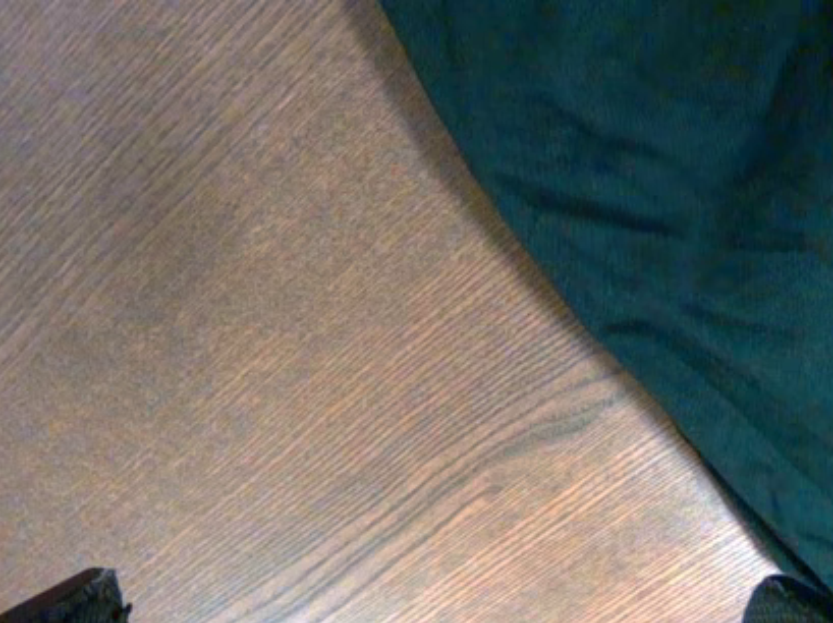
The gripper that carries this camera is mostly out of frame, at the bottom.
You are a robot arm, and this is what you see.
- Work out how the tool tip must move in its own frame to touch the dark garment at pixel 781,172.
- 12.3 cm to the right, 3.6 cm up, 17.2 cm forward
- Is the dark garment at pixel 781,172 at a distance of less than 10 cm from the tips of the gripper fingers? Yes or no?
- no
